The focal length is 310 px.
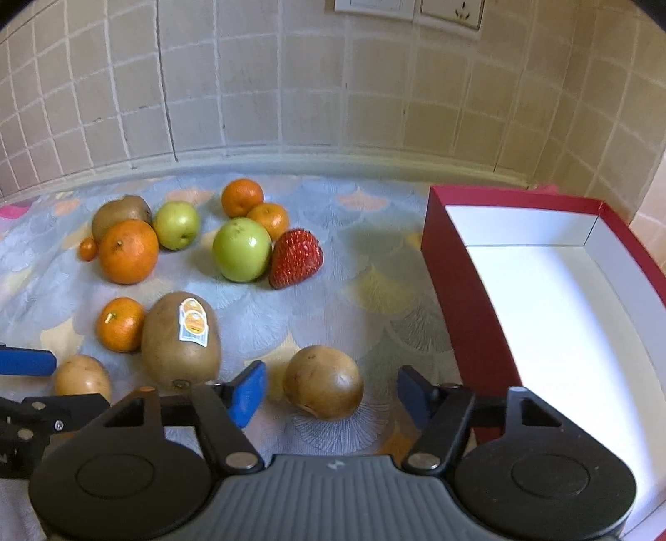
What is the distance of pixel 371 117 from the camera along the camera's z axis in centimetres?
33.1

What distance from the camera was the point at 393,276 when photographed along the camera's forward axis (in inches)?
10.22

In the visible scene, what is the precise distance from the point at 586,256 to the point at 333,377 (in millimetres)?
322

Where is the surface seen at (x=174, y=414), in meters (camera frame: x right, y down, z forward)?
(-0.049, 0.036, 0.080)

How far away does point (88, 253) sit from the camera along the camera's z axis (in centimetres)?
23.4

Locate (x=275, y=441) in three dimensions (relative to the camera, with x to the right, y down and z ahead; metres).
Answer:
(-0.036, 0.088, 0.169)

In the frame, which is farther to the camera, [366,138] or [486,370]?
[366,138]

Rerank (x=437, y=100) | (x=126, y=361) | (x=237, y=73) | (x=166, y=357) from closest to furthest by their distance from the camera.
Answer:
(x=166, y=357) < (x=126, y=361) < (x=237, y=73) < (x=437, y=100)

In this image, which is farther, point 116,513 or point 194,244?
point 194,244

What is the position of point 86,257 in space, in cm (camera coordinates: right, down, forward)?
(-24.8, -3.6, 23.4)

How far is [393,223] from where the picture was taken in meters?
0.305

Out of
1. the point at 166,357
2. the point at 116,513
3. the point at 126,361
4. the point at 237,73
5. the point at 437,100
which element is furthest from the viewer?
the point at 437,100

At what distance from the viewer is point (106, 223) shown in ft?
0.747

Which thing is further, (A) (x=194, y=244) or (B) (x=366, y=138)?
(B) (x=366, y=138)

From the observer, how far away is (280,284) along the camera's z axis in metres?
0.234

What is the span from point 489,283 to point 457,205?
7.5cm

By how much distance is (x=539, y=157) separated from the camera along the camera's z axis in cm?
35.4

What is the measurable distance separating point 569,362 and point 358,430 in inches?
7.25

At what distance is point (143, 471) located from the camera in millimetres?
46

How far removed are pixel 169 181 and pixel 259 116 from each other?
137 millimetres

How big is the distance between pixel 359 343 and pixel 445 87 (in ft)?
1.029

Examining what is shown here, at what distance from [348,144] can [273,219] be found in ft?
0.560

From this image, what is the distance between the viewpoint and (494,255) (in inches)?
10.98
